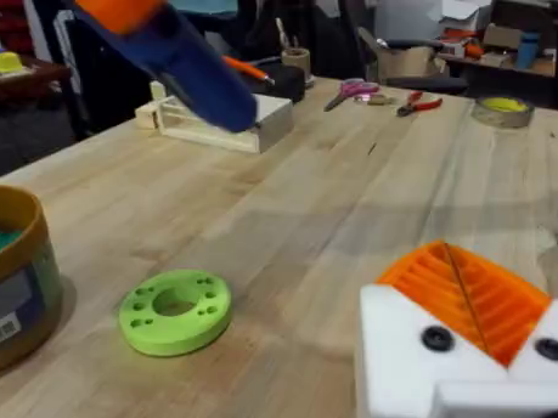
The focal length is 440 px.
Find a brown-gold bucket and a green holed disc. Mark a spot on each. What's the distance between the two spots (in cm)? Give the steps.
Brown-gold bucket: at (9, 286), depth ≈ 30.3 cm
Green holed disc: at (174, 311), depth ≈ 38.3 cm
Difference in the image plane ≈ 9.0 cm
Depth difference = 38.3 - 30.3 = 8.0 cm
Distance = √(difference in the image plane² + depth difference²) = √(9.0² + 8.0²) = 12.0 cm
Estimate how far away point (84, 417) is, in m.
0.302
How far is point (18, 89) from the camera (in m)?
1.288
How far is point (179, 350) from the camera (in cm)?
34.0
